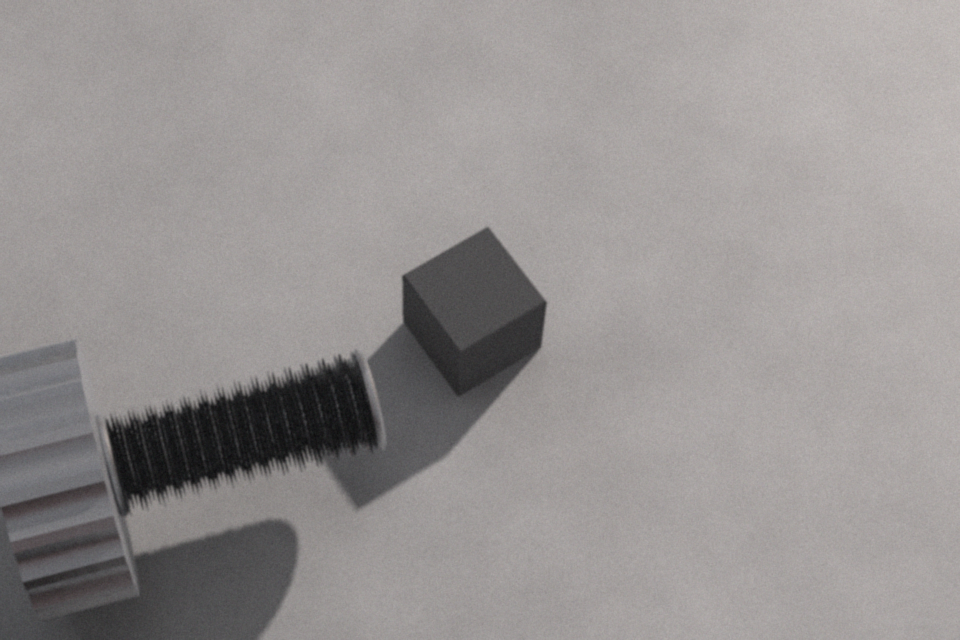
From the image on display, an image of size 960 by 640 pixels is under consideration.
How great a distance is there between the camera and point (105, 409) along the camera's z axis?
377 mm

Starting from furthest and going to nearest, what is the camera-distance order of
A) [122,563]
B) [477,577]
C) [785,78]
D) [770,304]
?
[785,78]
[770,304]
[477,577]
[122,563]

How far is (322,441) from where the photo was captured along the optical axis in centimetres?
34.6

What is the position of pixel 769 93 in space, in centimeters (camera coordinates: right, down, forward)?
(6.3, -4.9, 41.7)

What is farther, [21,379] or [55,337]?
[55,337]

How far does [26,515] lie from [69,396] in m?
0.021

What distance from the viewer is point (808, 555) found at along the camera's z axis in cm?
36.8

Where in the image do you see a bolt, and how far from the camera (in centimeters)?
(102, 469), 32.5 centimeters

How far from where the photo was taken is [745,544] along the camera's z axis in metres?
0.368

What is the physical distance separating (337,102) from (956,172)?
0.436 ft

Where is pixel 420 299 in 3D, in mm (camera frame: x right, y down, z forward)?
(-11, -4, 368)

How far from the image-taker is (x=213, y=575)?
14.26 inches

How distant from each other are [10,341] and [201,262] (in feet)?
0.135

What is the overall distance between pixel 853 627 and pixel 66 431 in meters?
0.150

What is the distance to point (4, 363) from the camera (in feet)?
1.107

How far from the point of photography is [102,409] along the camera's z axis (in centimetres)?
37.7

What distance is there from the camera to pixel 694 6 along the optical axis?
16.80 inches

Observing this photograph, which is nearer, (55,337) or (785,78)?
(55,337)
